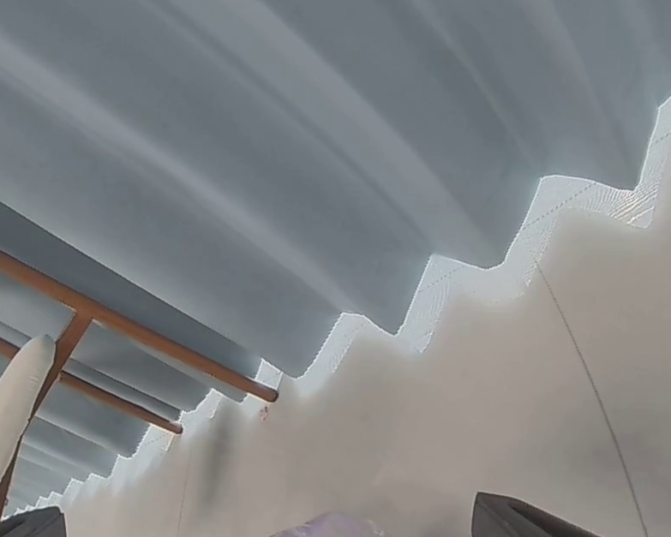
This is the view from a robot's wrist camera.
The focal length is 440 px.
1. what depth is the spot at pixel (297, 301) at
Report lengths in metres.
About 0.730 metres.
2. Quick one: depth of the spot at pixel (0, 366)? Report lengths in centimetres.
Depth: 80.5 centimetres.
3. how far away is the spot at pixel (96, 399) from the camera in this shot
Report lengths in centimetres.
92.3 centimetres.
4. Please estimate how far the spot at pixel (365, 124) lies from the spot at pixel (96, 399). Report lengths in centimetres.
I'd say 88.5 centimetres.
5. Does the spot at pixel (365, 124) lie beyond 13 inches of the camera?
Yes.
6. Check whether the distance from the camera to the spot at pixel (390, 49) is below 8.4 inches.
No.
